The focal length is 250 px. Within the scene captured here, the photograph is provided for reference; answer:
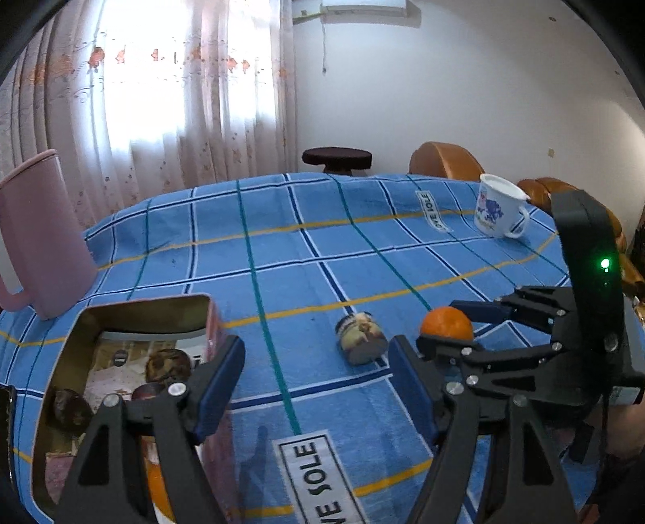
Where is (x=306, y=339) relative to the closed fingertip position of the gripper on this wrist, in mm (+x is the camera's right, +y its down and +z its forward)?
(-7, 18, 68)

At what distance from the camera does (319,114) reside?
82.30 inches

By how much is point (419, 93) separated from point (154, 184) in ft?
7.578

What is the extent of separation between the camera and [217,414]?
7.5 cm

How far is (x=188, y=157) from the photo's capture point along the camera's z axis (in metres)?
1.101

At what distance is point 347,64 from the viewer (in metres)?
1.713

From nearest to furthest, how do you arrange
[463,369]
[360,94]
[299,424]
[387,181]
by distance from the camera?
[463,369] < [299,424] < [387,181] < [360,94]

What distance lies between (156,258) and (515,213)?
577 millimetres

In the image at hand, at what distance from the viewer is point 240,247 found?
0.313 m

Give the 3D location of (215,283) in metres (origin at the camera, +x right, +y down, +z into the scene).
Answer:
(-0.110, 0.009, 0.255)

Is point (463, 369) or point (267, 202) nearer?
point (463, 369)

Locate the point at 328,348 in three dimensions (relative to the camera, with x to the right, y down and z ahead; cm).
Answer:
(1.0, 5.8, 19.1)

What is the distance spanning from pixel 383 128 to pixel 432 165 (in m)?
1.045

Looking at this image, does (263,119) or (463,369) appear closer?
(463,369)

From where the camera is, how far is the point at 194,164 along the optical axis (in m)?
1.136

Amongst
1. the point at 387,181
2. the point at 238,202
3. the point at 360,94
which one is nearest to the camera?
the point at 238,202

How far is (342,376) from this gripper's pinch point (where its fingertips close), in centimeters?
6.0

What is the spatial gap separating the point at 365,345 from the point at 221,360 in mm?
103

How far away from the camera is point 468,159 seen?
44.28 inches

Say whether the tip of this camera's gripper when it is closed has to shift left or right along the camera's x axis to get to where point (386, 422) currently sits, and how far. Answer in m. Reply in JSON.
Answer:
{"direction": "right", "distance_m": 0.048}

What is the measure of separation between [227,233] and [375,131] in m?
2.316

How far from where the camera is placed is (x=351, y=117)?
2041 millimetres

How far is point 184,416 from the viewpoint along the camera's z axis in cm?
6.2

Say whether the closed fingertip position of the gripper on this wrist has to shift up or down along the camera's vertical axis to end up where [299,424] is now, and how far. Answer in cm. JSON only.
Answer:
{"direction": "down", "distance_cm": 6.3}

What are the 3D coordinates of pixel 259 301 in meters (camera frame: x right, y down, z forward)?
(-0.054, 0.025, 0.235)

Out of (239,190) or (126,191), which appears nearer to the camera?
(239,190)

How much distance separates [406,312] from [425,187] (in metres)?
0.288
